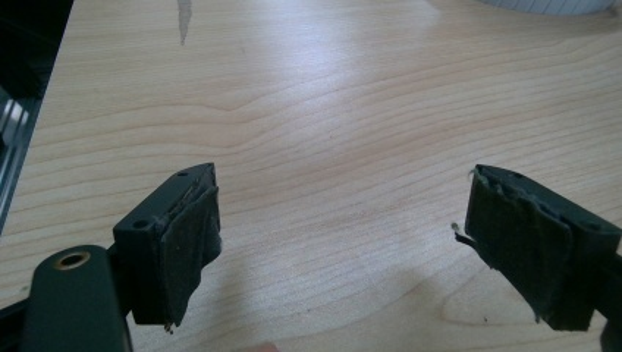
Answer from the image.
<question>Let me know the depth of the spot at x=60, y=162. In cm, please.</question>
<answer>14 cm</answer>
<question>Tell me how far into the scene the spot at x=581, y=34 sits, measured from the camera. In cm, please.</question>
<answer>21 cm</answer>
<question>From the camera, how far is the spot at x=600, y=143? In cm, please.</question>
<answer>15 cm</answer>
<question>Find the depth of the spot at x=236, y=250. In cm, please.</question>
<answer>11 cm</answer>
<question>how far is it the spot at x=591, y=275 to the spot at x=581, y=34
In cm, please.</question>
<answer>23 cm</answer>
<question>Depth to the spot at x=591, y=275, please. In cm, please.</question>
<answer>6 cm</answer>
